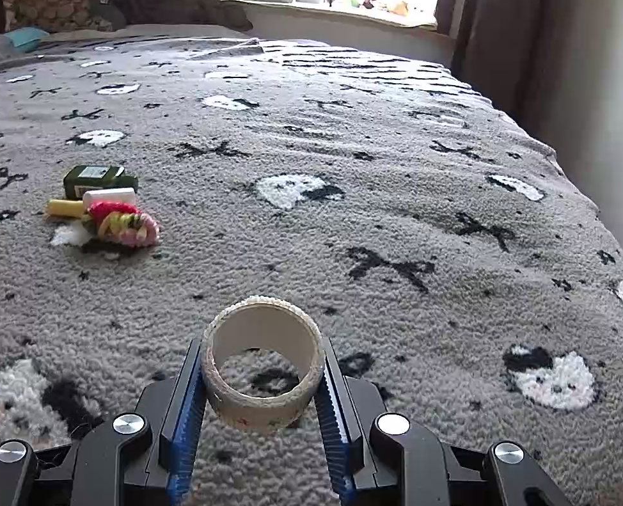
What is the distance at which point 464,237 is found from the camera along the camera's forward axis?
0.42 metres

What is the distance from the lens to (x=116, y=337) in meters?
0.25

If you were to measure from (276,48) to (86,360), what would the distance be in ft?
3.89

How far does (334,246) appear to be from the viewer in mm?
361

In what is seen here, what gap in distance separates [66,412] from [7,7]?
2005 millimetres

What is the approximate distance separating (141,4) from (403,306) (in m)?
1.78

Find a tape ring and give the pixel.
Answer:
[263, 368]

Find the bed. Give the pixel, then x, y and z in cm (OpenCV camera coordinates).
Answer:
[385,192], at (8.8, -7.0, 45.8)

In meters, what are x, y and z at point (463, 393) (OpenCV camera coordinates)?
(0.108, 0.096, 0.249)

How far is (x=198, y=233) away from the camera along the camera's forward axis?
0.35 m

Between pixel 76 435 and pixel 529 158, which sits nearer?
pixel 76 435

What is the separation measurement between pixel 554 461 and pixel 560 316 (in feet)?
0.52

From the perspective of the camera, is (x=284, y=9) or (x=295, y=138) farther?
(x=284, y=9)

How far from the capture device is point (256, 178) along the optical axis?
1.456 feet

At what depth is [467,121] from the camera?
0.71 m

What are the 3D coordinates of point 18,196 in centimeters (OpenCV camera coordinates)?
(-34.2, -6.9, 36.7)

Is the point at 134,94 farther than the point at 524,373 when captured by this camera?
Yes

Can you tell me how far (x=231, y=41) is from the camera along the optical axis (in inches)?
43.56

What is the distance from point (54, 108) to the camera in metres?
0.60
